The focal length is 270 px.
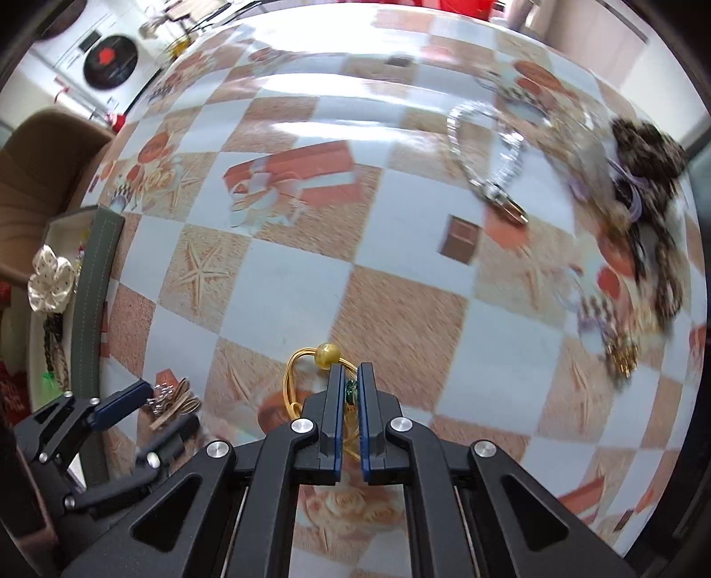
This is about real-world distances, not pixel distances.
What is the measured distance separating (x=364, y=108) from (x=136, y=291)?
219mm

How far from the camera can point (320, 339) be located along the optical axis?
0.462 feet

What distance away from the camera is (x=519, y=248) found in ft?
0.43

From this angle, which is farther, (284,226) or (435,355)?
(284,226)

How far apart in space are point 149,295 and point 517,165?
0.27m

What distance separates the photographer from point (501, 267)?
5.14 inches

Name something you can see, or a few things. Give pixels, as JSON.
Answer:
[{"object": "yellow beaded cord", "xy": [311, 369]}]

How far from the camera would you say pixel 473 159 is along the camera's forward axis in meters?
0.14

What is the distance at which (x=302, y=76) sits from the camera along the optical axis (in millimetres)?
170

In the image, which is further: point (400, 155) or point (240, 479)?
point (400, 155)

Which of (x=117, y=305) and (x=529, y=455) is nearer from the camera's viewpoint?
(x=529, y=455)

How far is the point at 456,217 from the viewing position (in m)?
0.14

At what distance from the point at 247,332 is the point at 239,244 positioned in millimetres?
54

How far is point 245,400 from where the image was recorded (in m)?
0.14

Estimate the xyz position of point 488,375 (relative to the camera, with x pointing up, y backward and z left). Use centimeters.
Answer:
(-3.7, -12.5, -7.2)

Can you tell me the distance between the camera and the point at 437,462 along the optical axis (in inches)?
2.39

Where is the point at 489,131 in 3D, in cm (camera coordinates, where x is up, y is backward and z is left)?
(11.7, -14.0, -9.6)

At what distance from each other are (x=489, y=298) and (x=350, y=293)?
74 millimetres
